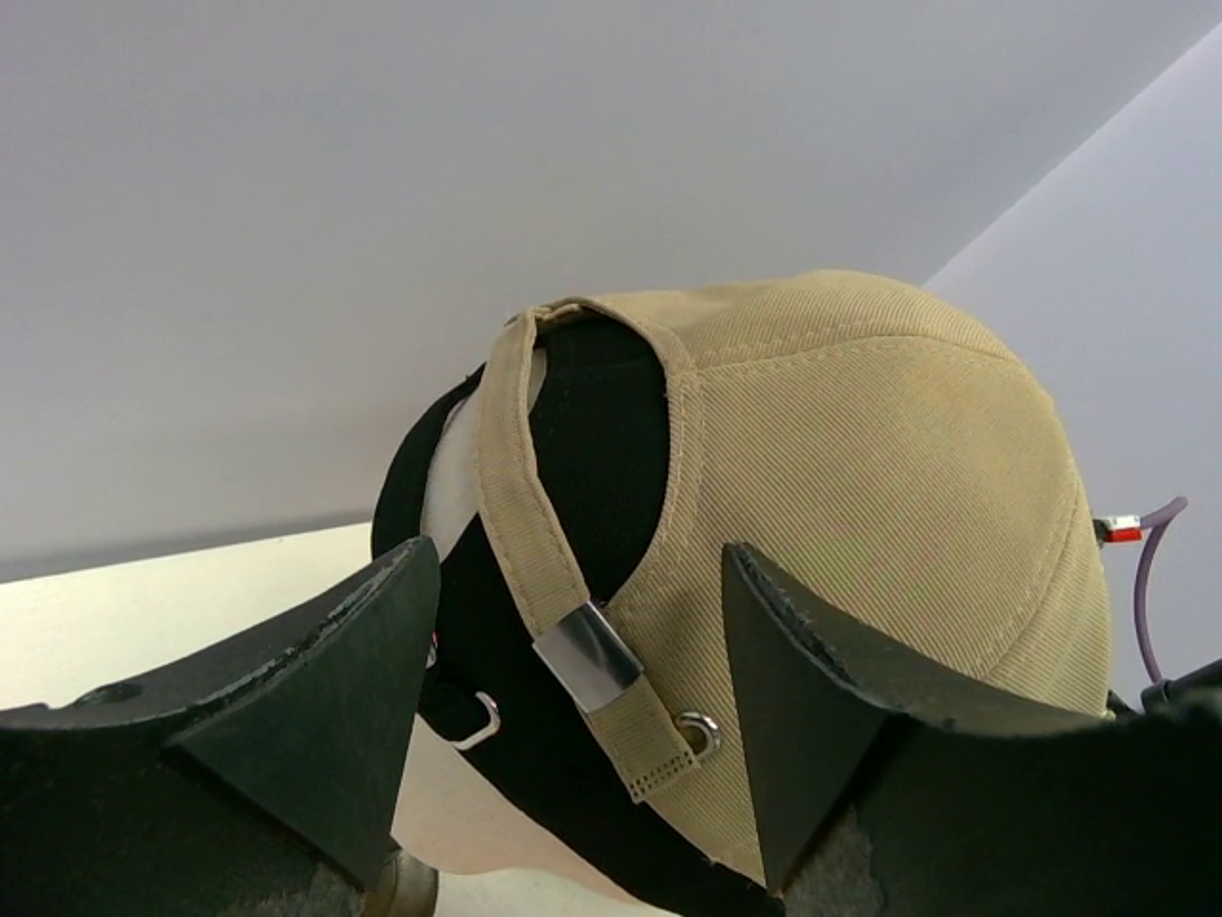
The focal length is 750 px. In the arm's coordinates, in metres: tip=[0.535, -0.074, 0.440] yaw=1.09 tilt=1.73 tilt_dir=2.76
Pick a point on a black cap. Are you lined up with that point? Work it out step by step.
Black cap: pixel (594, 428)
Spot straight below the gripper: (545, 592)
Offset right in the picture ≈ -0.003 m
Offset up in the picture ≈ 0.028 m
Picture right, in the arm's axes = (cos(yaw), sin(yaw)) = (cos(1.09), sin(1.09)) = (0.462, 0.887)
Picture up, in the arm's axes = (-sin(yaw), cos(yaw)) = (-0.887, 0.462)
Move = offset right × picture right + offset up × picture up = -0.003 × (0.462, 0.887) + 0.028 × (-0.887, 0.462) = (-0.026, 0.010) m
Goal = tip + move = (0.535, -0.074) + (-0.026, 0.010) = (0.509, -0.064) m
Distance to move = √((-0.026)² + 0.010²) = 0.028 m
Lined up (within 0.02 m)? 0.028 ≥ 0.02, so no
